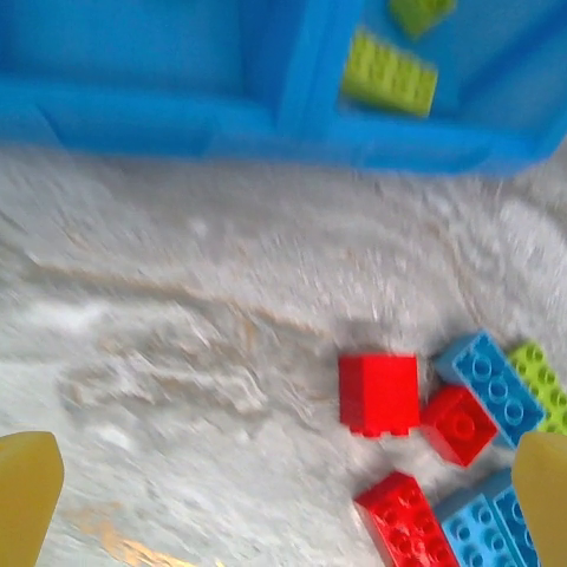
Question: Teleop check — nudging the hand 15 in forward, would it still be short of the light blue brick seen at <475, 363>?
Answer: No

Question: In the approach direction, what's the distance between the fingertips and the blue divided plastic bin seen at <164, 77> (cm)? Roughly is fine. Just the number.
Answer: 22

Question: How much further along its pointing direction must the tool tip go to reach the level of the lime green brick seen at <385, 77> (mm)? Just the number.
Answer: 240

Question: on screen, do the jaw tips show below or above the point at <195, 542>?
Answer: Above

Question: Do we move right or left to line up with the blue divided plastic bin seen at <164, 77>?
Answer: left

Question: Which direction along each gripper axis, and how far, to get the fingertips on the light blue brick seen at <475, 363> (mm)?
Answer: right: 112; down: 87; forward: 158

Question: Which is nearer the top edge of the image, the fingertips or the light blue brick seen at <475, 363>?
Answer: The light blue brick seen at <475, 363>

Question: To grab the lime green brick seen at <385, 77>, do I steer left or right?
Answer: right

